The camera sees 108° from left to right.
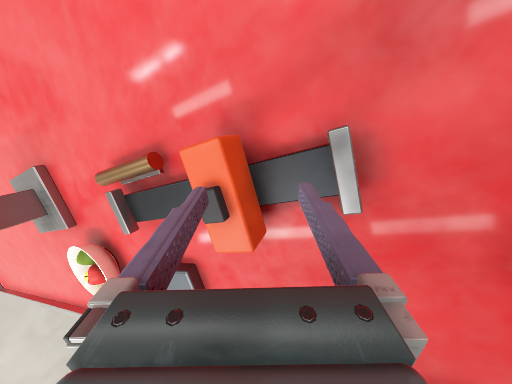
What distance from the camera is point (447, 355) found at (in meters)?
0.25

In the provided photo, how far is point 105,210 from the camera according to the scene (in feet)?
1.49

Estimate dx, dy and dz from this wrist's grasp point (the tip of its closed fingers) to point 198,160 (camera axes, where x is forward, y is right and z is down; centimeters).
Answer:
(4.1, -6.1, -3.6)

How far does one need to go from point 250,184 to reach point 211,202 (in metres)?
0.06

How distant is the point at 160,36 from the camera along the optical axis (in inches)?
10.25

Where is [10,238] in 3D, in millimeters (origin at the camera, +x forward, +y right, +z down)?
(815, -1068, 202)

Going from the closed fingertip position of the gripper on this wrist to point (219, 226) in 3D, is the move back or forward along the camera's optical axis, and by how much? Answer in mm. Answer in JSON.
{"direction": "forward", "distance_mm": 60}

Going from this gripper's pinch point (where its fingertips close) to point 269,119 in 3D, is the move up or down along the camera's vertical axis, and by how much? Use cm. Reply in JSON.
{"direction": "up", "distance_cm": 9.4}

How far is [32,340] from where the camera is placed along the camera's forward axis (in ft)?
8.02

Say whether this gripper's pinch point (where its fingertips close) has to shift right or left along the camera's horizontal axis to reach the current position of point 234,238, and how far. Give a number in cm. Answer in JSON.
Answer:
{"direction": "left", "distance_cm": 2.3}

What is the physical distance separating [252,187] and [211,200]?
0.205 feet

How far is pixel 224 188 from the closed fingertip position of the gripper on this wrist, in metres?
0.05

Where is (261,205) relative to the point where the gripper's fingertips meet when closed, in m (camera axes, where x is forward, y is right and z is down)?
(0.090, 0.010, 0.018)

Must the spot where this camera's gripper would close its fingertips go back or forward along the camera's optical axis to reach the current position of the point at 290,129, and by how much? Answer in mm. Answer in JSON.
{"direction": "forward", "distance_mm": 66}

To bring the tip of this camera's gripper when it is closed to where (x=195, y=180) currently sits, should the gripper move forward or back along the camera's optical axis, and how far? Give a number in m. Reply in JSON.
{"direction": "forward", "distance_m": 0.052}

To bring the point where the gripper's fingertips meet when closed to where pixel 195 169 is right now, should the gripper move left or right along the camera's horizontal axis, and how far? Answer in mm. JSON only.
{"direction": "left", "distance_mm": 67}

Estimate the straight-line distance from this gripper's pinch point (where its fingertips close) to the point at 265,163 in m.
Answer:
0.08

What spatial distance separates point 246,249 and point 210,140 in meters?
0.13

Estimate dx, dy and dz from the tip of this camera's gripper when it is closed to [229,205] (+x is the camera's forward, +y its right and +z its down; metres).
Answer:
(0.045, -0.027, 0.014)

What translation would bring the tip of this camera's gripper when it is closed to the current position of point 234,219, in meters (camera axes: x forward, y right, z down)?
(0.048, -0.022, 0.031)
